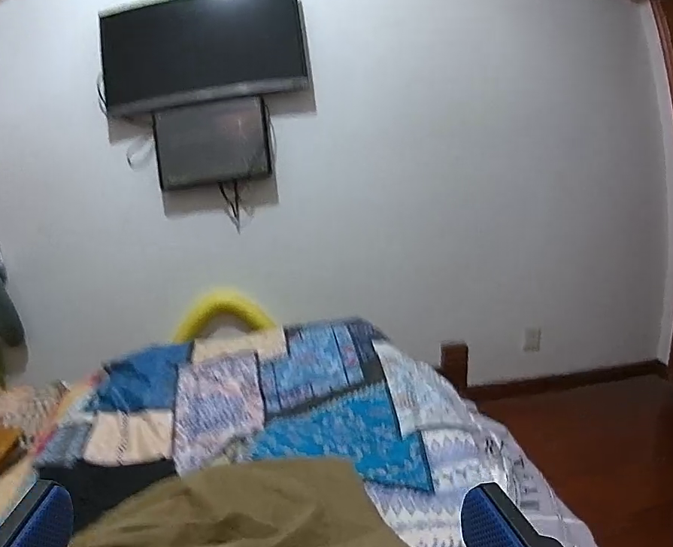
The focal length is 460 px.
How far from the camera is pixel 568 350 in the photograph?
193.7 cm

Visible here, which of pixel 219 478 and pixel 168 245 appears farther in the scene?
pixel 168 245

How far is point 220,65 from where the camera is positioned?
4.928 feet

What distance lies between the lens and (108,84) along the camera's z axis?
145.9 centimetres

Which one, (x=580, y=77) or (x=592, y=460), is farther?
(x=580, y=77)

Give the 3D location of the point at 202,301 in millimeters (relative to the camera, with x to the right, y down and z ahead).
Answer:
(-496, 98, 1683)

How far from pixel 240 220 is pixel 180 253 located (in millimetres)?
253

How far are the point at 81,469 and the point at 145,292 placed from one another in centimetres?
111.0

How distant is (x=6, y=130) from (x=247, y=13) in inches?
41.44

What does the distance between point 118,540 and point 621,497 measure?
1.521m

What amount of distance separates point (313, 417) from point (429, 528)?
0.336 metres

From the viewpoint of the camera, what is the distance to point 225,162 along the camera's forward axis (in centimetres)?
155.6

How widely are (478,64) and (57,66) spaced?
1635mm

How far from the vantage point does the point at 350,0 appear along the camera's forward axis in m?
1.578

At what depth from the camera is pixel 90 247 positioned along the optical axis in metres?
1.606

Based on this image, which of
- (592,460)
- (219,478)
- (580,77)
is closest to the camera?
(219,478)

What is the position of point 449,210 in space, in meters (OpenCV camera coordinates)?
(0.435, -0.251, 1.756)

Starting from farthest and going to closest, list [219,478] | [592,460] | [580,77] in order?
[580,77] → [592,460] → [219,478]

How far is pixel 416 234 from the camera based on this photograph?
175.4cm

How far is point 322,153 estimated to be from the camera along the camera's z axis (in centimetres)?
166.2

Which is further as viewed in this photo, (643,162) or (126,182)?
(643,162)

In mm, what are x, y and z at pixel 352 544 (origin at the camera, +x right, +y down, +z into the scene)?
(24, 270, 415)

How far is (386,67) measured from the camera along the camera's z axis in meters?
1.638
